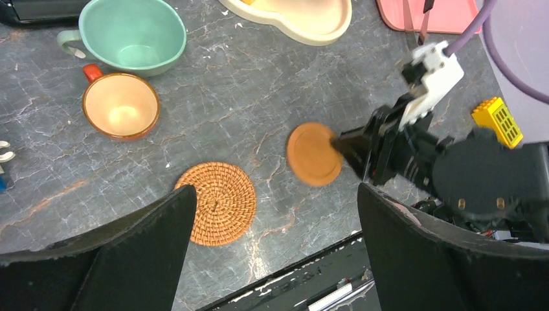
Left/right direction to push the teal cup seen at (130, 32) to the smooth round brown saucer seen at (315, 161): right.
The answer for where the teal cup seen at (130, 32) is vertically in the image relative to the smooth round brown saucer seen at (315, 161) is up.
